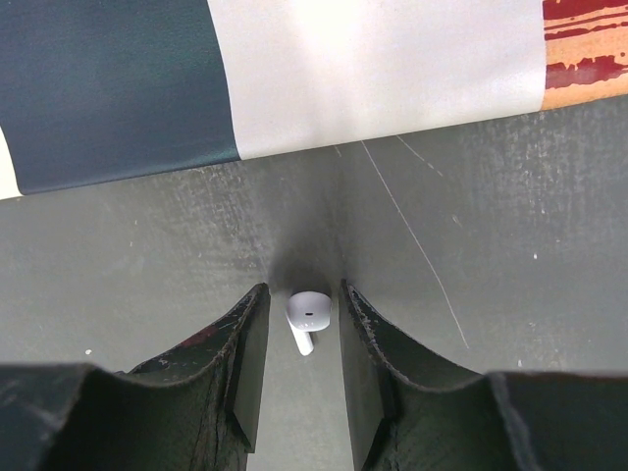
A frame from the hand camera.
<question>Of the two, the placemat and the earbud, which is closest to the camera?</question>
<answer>the placemat</answer>
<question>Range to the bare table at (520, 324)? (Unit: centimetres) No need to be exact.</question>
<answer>15 cm</answer>
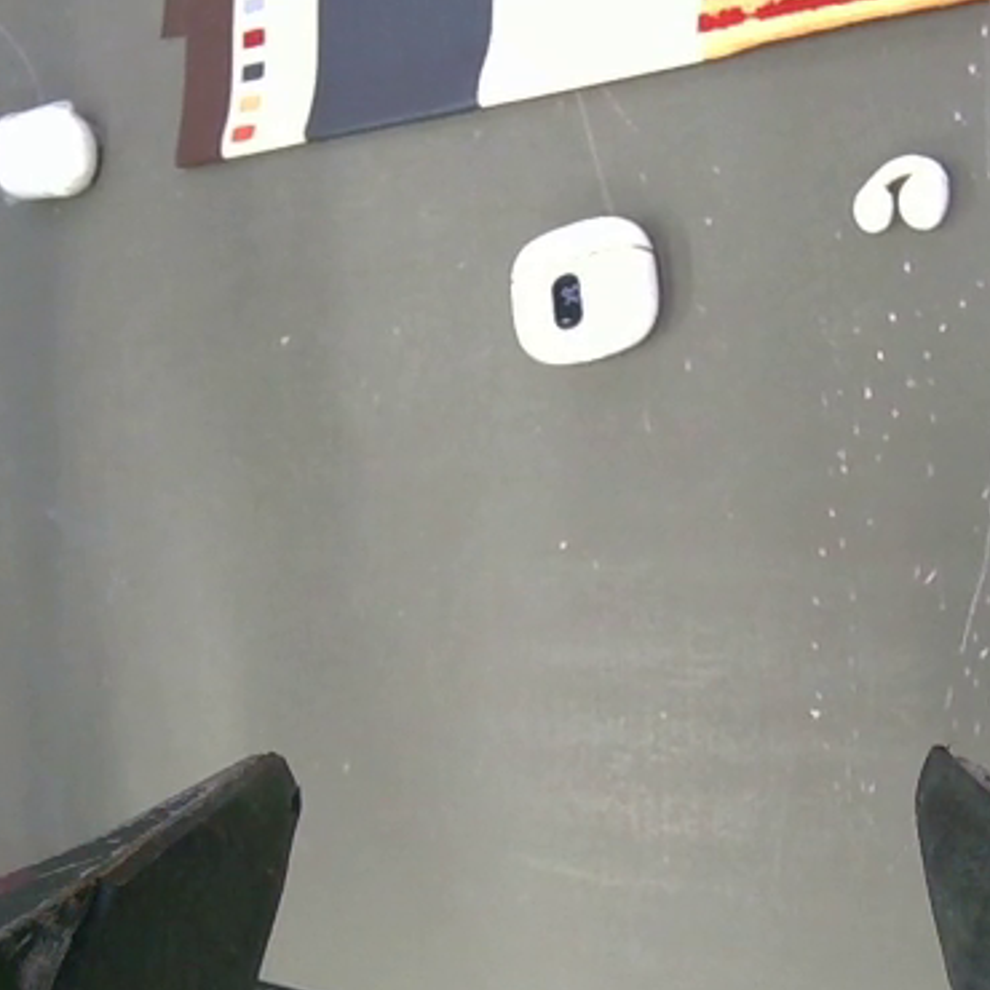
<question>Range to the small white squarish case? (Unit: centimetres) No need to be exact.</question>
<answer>35 cm</answer>
